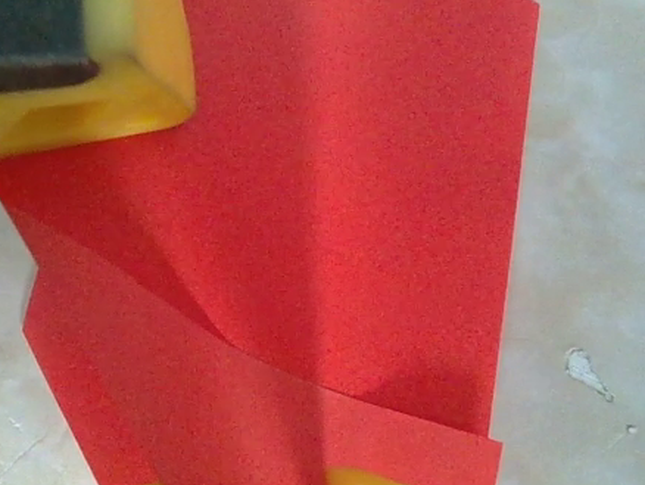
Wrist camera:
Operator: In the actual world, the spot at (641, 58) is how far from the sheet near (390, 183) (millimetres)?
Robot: 68 mm.
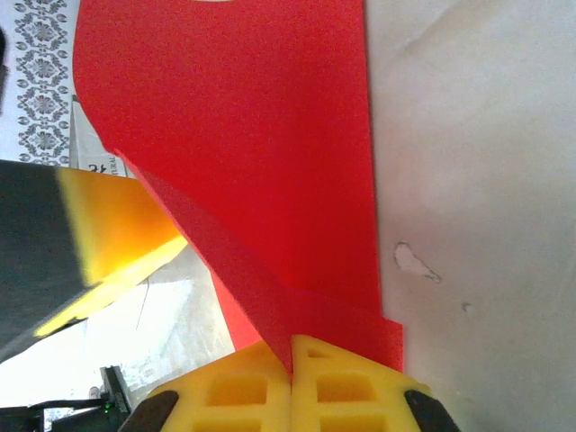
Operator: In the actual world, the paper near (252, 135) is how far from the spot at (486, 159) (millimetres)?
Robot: 62 mm.
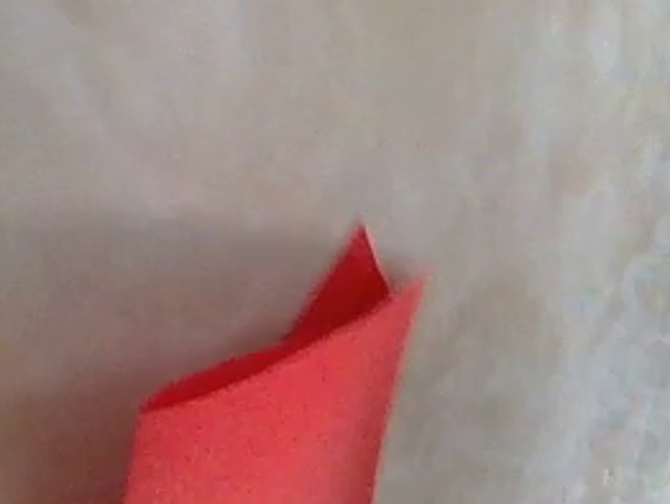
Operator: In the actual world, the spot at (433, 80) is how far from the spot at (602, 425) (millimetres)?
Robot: 173 mm.
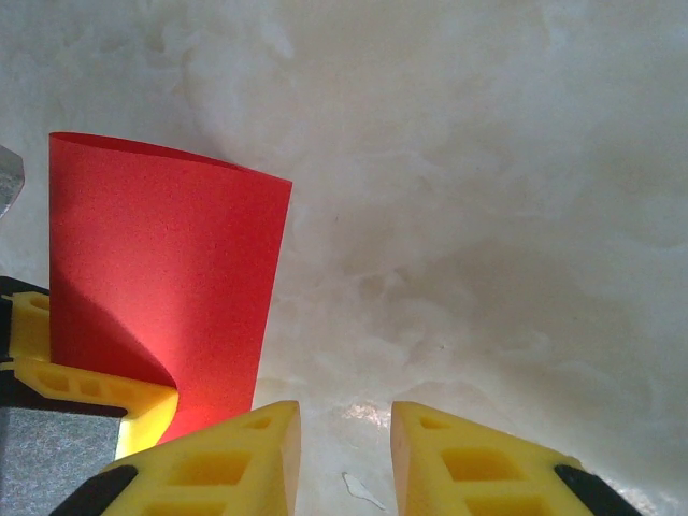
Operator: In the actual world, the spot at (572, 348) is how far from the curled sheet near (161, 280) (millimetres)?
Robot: 116 mm.
